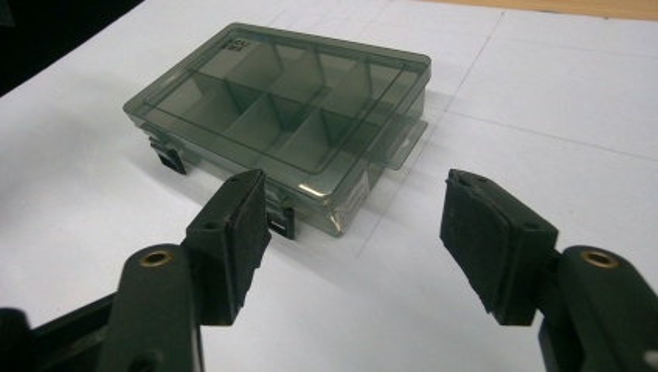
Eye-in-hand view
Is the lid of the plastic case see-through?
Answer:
Yes, it is.
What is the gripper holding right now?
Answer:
Nothing, its fingers are open and empty.
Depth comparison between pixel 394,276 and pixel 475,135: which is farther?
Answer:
pixel 475,135
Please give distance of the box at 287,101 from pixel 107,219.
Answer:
roughly 16.9 centimetres
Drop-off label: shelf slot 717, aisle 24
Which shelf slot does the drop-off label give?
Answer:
Slot 717
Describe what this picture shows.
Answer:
A translucent grey-green plastic case with divided compartments sits on a white surface marked with thin lines, with two black gripper fingers in the foreground.
